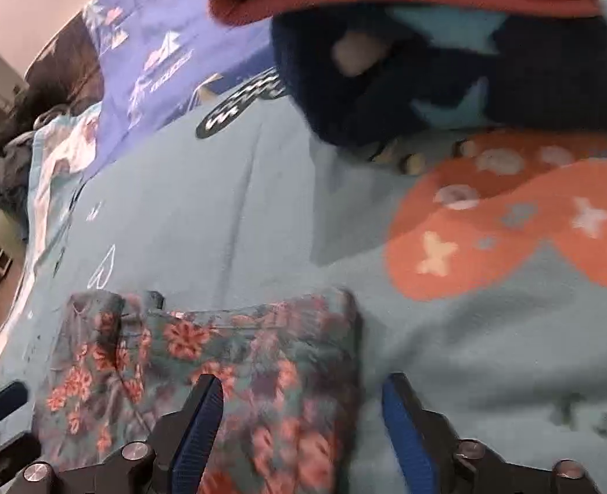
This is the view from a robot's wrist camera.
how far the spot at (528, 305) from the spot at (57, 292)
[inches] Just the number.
15.7
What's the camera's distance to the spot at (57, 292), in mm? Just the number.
312
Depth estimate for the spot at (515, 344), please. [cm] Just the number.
10.7
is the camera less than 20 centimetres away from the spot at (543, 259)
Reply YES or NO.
YES
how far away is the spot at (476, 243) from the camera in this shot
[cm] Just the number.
13.7
